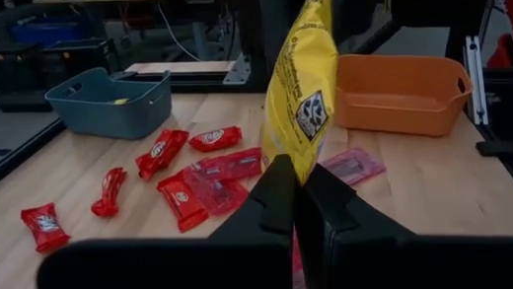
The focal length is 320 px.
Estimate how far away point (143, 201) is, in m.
0.420
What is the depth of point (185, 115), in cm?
61.0
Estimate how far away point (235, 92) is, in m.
0.672
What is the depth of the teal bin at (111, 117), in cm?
53.7
